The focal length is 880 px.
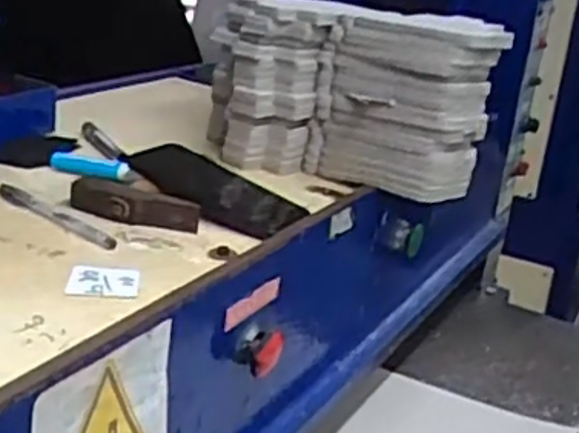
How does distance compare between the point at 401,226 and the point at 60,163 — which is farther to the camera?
the point at 401,226

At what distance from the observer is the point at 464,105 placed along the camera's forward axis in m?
0.824

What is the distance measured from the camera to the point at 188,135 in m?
1.120

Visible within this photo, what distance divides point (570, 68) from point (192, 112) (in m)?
1.132

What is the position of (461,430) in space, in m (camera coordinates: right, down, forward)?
(0.205, 0.255, 1.034)

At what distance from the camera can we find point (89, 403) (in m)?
0.530

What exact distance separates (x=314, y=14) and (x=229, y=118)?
0.135 metres

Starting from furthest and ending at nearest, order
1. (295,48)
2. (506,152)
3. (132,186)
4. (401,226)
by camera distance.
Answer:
1. (506,152)
2. (401,226)
3. (295,48)
4. (132,186)

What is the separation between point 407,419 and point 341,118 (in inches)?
15.01

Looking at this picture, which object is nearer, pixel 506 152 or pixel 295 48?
pixel 295 48

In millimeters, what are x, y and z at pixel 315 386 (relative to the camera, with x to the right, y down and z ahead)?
(26, 170, 875)

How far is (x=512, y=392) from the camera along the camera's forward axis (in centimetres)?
114.3

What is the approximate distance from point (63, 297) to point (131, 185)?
0.181 meters

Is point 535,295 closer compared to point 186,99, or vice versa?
point 186,99

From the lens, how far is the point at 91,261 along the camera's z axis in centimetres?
65.9

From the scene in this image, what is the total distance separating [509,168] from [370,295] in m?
0.530

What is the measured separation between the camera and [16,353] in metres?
0.525

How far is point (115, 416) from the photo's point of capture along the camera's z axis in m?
0.561

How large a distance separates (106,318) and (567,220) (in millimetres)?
1602

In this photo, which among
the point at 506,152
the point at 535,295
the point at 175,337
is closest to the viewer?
the point at 175,337

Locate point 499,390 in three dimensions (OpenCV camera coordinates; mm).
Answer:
(276, 229, 1140)

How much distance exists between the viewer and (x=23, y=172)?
31.66 inches

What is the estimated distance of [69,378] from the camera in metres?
0.502
